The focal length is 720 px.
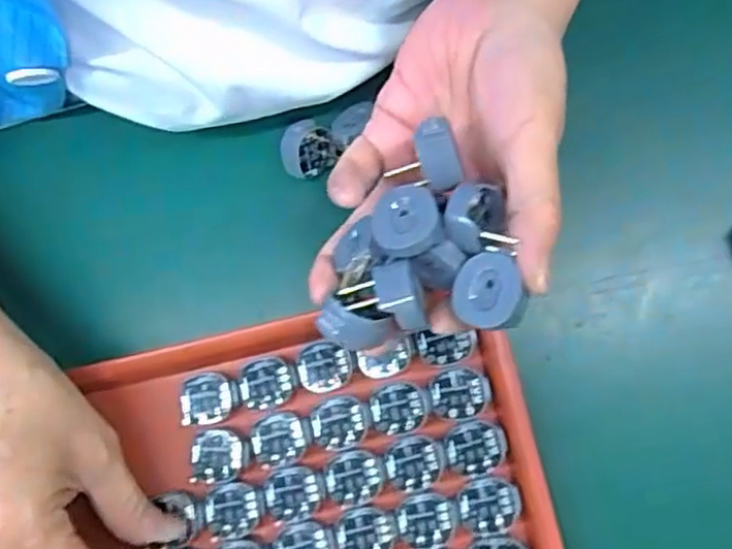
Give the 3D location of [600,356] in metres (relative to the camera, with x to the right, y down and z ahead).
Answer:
(0.156, 0.053, 0.474)

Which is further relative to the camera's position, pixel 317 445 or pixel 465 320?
pixel 317 445

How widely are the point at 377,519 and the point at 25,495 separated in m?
0.15

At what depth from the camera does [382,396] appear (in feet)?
1.16

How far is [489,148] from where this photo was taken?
279 millimetres

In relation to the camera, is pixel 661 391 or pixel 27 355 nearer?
pixel 27 355

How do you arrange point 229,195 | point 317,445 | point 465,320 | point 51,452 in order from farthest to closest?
point 229,195
point 317,445
point 51,452
point 465,320

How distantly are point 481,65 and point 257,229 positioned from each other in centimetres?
15.9

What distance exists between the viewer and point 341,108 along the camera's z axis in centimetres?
36.5

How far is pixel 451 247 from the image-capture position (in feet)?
0.89

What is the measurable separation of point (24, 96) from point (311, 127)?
0.14 metres

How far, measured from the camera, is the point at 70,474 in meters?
0.32

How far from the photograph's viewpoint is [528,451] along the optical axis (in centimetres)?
33.9

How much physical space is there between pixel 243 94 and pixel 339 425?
6.41 inches

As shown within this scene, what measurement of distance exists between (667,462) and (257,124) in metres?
0.32

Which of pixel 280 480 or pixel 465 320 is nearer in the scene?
pixel 465 320

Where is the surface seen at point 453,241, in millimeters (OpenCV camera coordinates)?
(34, -13, 272)

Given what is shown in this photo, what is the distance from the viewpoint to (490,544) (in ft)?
1.12

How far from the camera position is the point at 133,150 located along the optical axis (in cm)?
39.9

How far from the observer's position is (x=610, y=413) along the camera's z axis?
0.47 metres

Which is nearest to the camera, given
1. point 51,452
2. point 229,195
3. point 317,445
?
point 51,452

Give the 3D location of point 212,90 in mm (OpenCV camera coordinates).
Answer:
(-68, -83, 320)

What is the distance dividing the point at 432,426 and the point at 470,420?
0.02m
